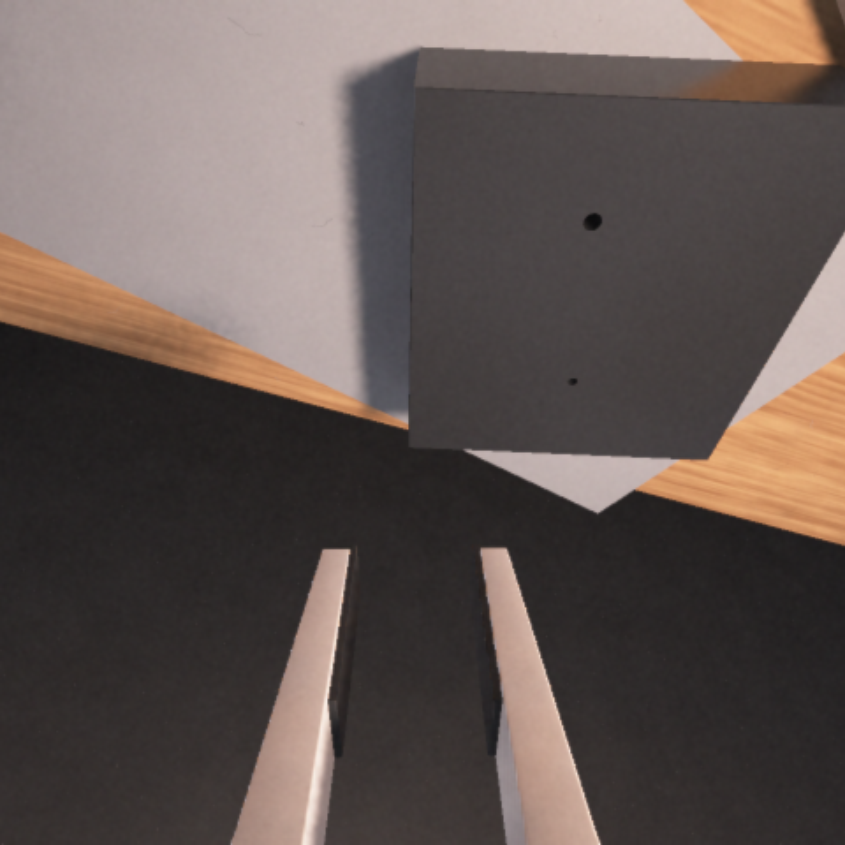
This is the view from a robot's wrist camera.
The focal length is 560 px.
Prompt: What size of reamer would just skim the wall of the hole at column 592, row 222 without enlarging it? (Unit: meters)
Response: 0.007m

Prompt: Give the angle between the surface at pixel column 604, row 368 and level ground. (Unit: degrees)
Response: 0°

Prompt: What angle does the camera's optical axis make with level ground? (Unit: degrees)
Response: 45°

